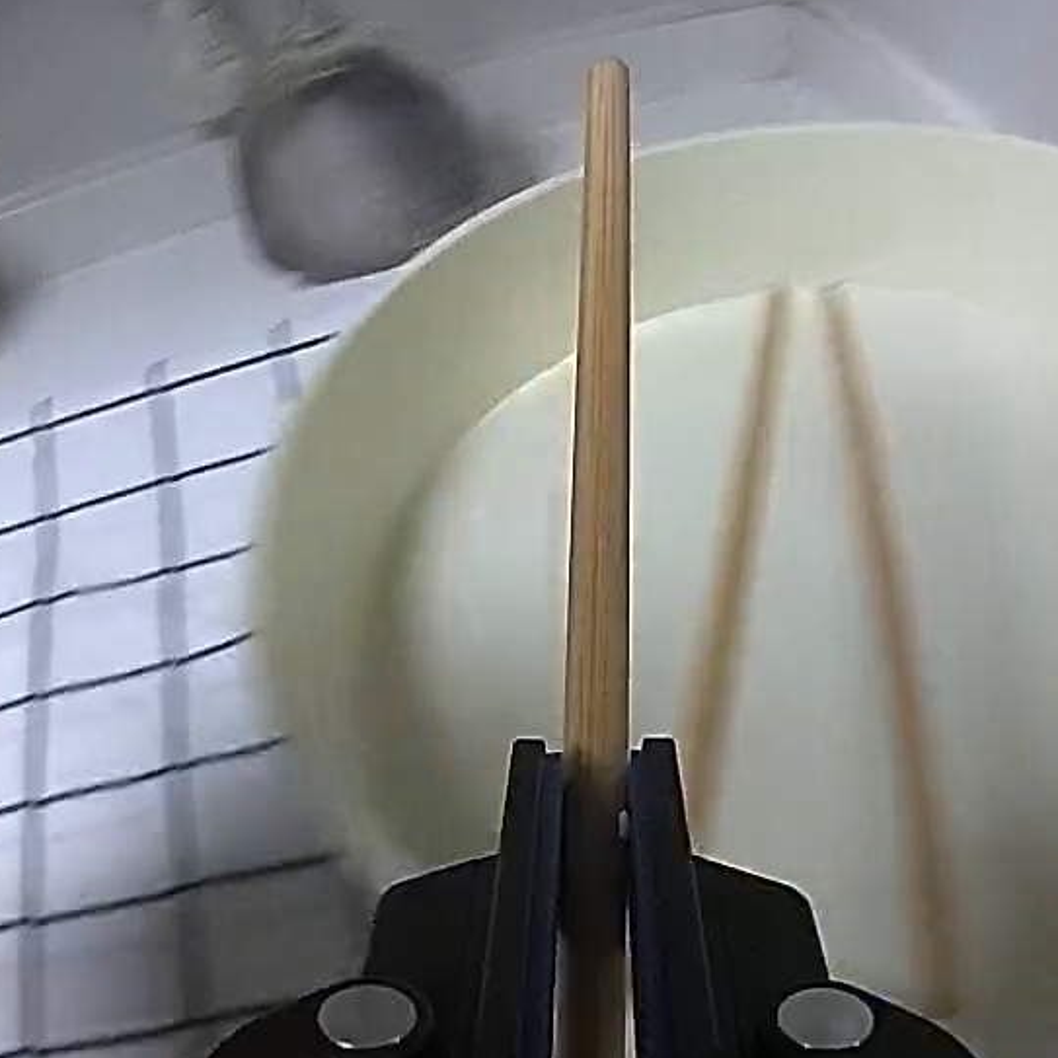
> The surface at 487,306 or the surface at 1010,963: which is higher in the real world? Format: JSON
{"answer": "surface at 487,306"}
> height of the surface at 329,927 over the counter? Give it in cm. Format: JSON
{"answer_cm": 0.0}
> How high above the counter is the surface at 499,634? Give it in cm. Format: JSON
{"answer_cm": 2.2}
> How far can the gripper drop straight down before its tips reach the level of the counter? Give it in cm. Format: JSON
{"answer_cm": 14.5}
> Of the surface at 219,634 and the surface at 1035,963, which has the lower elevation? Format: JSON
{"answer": "surface at 219,634"}
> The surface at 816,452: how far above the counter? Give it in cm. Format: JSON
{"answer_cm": 2.5}
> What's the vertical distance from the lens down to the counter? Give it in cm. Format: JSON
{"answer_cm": 26.3}
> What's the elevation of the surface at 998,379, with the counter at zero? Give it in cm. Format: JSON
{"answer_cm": 2.5}
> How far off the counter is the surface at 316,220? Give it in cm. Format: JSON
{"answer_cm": 3.2}
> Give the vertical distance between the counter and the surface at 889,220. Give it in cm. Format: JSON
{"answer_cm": 5.0}
